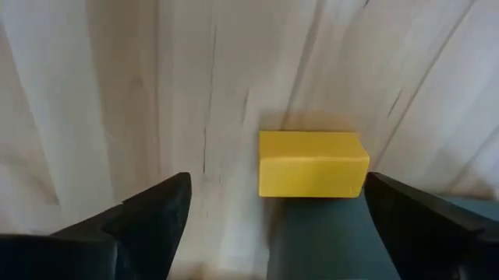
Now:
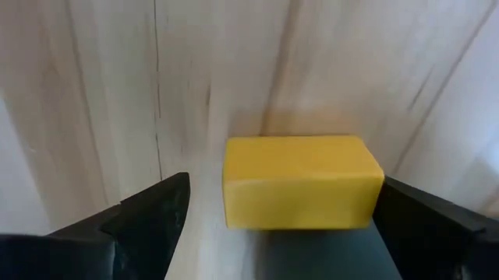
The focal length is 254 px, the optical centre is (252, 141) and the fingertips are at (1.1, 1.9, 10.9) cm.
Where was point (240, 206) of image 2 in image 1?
[270, 178]
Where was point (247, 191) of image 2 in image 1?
[274, 167]
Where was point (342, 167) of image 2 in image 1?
[340, 152]
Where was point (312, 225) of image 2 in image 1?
[318, 193]
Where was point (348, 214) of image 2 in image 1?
[343, 187]
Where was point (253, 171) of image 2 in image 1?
[279, 154]
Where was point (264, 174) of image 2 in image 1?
[287, 155]
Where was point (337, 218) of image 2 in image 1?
[336, 190]
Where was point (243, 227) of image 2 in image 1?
[270, 195]
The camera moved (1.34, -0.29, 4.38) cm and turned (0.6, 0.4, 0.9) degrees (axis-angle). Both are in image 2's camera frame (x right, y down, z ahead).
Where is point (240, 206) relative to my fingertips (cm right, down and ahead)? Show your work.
In image 1: (270, 178)
Lens distortion: small
With the camera's turn undone = (270, 178) rotated by (-0.6, -0.4, -0.9) degrees = (269, 180)
Parallax in x = 269 - 240 = 29 px
Pixels from centre = 269 - 252 = 17 px
Depth = (focal length * move right - pixels from centre * move ahead) / parallax = (254 * 1.34 - 17 * 4.38) / 29 = (340.36 - 74.46) / 29 = 265.9 / 29 = 9.2 cm
Right of the camera = (x - centre x) * depth / focal length = (240 - 252) * 9.2 / 254 = -0.4 cm
Down from the camera = (y - centre y) * depth / focal length = (206 - 141) * 9.2 / 254 = 2.4 cm
From the fingertips = (right, down, depth) - fingertips = (-0.4, 2.4, 9.2) - (1.1, 1.9, 10.9) = (-1.5, 0.5, -1.7) cm
Between the fingers? yes
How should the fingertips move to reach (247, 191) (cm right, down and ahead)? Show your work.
In image 1: (274, 167)
Lens distortion: small
With the camera's turn undone = (274, 167) rotated by (-0.6, -0.4, -0.9) degrees = (273, 169)
Parallax in x = 273 - 247 = 26 px
Pixels from centre = 273 - 252 = 21 px
Depth = (focal length * move right - pixels from centre * move ahead) / parallax = (254 * 1.34 - 21 * 4.38) / 26 = (340.36 - 91.98) / 26 = 248.38 / 26 = 9.6 cm
Right of the camera = (x - centre x) * depth / focal length = (247 - 252) * 9.6 / 254 = -0.2 cm
Down from the camera = (y - centre y) * depth / focal length = (191 - 141) * 9.6 / 254 = 1.9 cm
From the fingertips = (right, down, depth) - fingertips = (-0.2, 1.9, 9.6) - (1.1, 1.9, 10.9) = (-1.3, 0.0, -1.3) cm
Between the fingers? yes
